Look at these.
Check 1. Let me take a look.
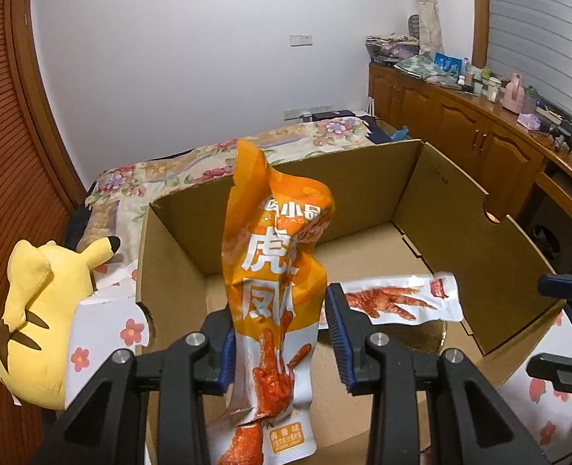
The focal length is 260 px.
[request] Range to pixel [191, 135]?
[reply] It's 174.7 centimeters away.
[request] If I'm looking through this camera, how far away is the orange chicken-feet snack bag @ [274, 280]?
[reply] It's about 9.5 centimeters away.
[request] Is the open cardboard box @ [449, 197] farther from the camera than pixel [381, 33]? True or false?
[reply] false
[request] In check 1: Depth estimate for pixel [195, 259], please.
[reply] Its depth is about 26.8 centimeters.
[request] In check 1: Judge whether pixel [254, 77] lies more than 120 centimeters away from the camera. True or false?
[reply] true
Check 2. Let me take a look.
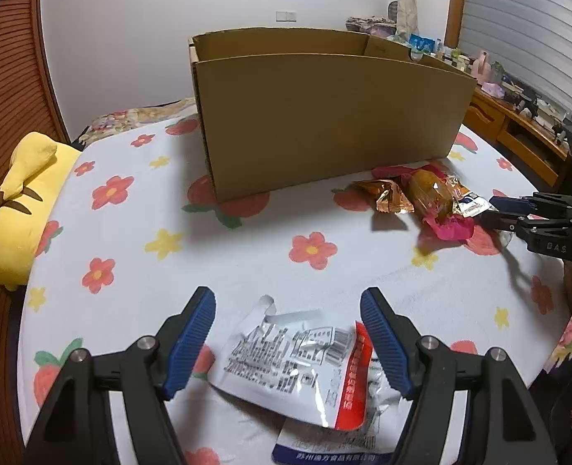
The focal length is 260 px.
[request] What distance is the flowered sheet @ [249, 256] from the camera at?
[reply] Close to 18.3 centimeters.
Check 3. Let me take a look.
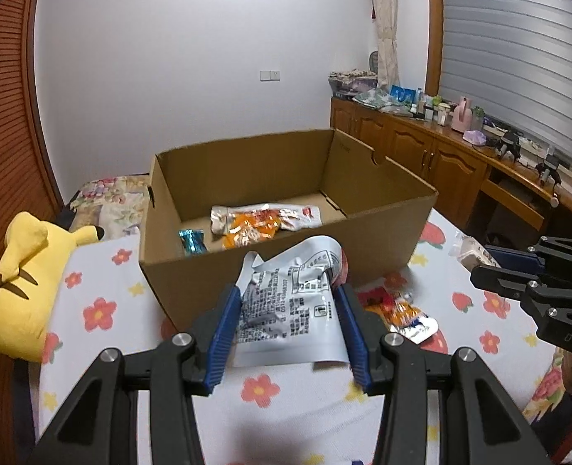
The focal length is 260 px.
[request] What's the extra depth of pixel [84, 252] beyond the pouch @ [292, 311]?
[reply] The gap is 23.0 centimeters.
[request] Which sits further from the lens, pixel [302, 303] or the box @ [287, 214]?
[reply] It's the box @ [287, 214].
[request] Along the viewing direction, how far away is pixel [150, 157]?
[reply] Depth: 179.3 centimeters.
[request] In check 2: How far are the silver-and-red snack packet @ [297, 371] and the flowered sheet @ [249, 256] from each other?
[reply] Close to 9.6 centimeters.
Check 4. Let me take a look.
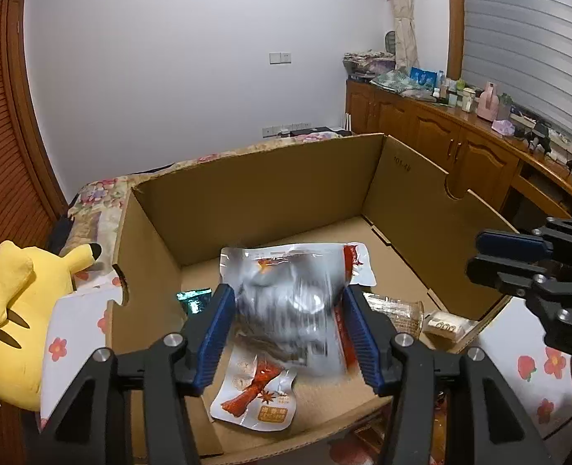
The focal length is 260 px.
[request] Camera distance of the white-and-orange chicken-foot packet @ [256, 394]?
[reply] Its depth is about 17.7 centimeters.
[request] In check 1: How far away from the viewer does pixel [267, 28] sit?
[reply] I'd say 134.0 centimeters.
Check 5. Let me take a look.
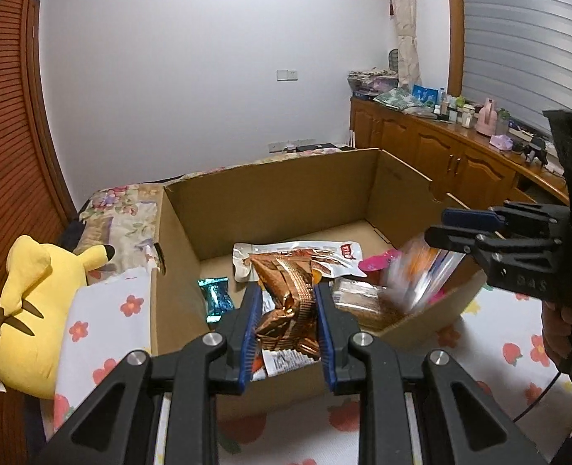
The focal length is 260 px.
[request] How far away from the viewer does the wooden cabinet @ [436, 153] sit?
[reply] Close to 129.1 centimeters.
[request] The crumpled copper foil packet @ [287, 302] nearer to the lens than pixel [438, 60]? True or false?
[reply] true
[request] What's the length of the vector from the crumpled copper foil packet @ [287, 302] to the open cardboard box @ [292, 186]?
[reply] Somewhere around 23.8 centimeters.
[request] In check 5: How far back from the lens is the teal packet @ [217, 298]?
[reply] About 27.6 centimeters.
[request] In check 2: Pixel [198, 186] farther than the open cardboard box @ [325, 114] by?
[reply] Approximately 5.0 centimeters.
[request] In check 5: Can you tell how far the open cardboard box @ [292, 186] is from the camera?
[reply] The open cardboard box @ [292, 186] sits about 32.9 centimeters away.
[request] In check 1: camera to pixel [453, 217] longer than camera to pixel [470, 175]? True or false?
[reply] false
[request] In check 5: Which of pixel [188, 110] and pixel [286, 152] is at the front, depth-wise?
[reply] Pixel [188, 110].
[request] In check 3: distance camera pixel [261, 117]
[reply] Its depth is about 198.1 centimeters.
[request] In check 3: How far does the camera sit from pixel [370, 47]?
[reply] 186.1 centimeters from the camera.
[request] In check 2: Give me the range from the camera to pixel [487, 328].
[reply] It's roughly 14.0 centimeters from the lens.
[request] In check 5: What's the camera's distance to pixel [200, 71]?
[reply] About 148.6 centimeters from the camera.
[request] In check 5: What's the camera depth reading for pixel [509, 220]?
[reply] Looks like 15.3 centimeters.
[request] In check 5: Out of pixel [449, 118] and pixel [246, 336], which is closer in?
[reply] The nearer one is pixel [246, 336].
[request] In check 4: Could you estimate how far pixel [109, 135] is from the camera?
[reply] It's 144.9 centimeters away.
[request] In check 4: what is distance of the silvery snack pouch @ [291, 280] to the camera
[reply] Approximately 11.7 centimeters.
